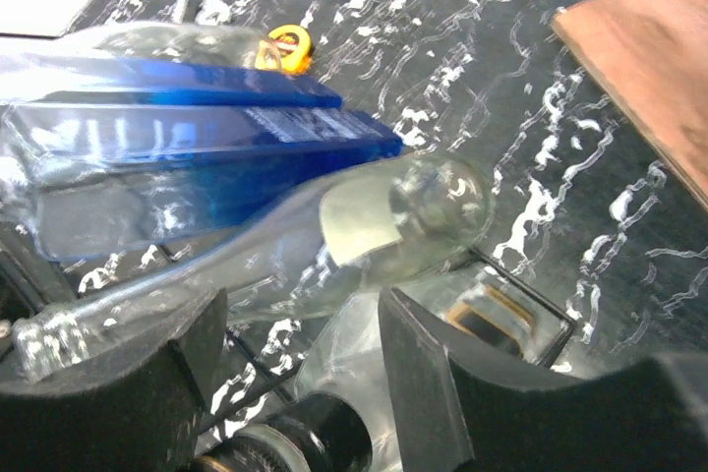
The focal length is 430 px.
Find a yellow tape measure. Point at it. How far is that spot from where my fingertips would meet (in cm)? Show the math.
Where the fingertips would meet: pixel (303, 295), depth ≈ 14.9 cm
Yellow tape measure: pixel (291, 39), depth ≈ 47.1 cm
Forward = object depth - fingertip depth = 47.1 - 14.9 = 32.2 cm
Right of the fingertips ≈ -1.7 cm
Down from the fingertips ≈ -24.1 cm
Distance = √(forward² + right² + down²) = √(32.2² + (-1.7)² + (-24.1)²) = 40.3 cm
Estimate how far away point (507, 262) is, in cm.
33.9
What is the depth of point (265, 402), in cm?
35.5
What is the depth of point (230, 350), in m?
0.381
